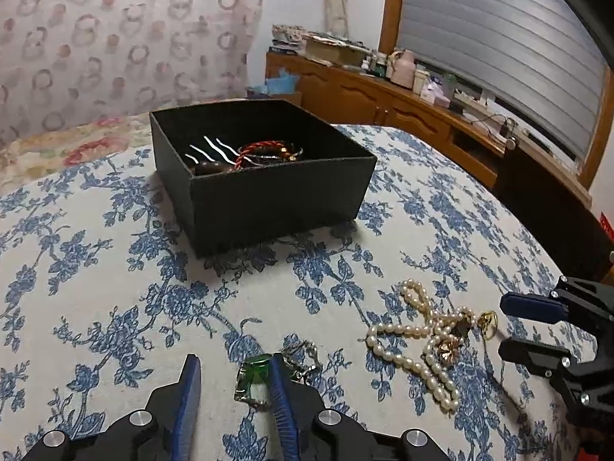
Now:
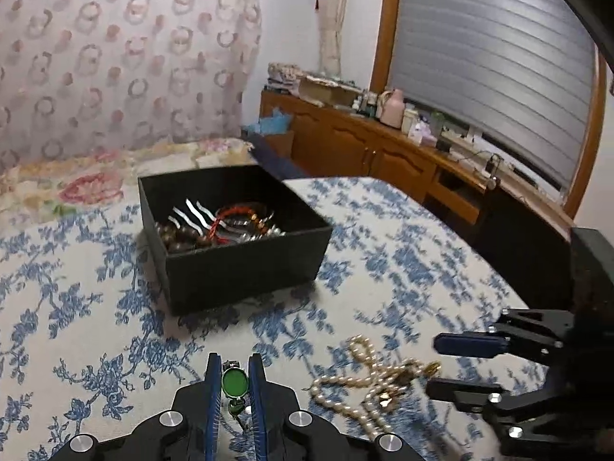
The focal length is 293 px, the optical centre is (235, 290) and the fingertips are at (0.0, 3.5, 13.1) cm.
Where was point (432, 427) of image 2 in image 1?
[490, 384]
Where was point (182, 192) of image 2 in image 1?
[200, 124]
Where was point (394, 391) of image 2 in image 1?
[453, 342]
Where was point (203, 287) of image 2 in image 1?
[234, 219]
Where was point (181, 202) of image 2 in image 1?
[199, 139]
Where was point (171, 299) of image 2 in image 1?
[194, 236]
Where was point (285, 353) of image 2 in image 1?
[334, 298]
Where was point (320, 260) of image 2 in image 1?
[361, 197]
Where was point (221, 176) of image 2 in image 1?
[244, 108]
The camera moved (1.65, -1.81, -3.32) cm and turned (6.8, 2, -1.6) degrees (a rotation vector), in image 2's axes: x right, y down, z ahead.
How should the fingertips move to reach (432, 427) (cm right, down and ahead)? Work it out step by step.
Same point in image 1: (490, 384)
Lens distortion: too large to triangulate
Estimated depth ≈ 15.5 cm
Right of the camera ≈ 13.8 cm
Down from the camera ≈ 9.7 cm
From the fingertips = (right, down, depth) - fingertips = (13.8, 9.7, 15.5) - (0.0, 3.5, 13.1) = (13.8, 6.2, 2.4) cm
If I closed now, would that point be between the fingertips? no
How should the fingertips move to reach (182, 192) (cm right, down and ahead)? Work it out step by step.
Same point in image 1: (200, 124)
Lens distortion: too large to triangulate
Estimated depth ≈ 27.0 cm
Right of the camera ≈ -5.2 cm
Down from the camera ≈ -9.5 cm
From the fingertips = (right, down, depth) - fingertips = (-5.2, -9.5, 27.0) - (0.0, 3.5, 13.1) = (-5.2, -13.0, 13.9) cm
If I closed now, would that point be between the fingertips? no
